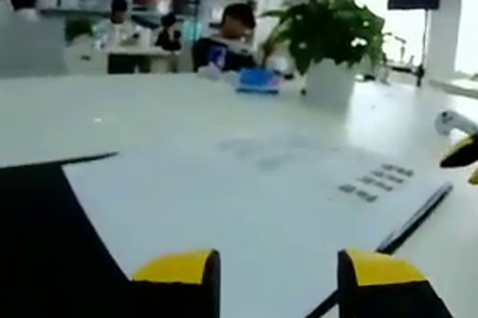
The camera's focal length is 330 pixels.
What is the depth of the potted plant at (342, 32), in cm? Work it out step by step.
Actual span ~ 24.9 cm
Edges: (296, 66), (372, 12)
Span in pixels = sqrt((372 - 296)**2 + (66 - 12)**2) = 93 px
Depth = focal length * actual span / span in pixels = 330 * 24.9 / 93 = 88.4 cm
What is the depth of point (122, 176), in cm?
32.1
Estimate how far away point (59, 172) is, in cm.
30.6
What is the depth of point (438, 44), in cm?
477.4
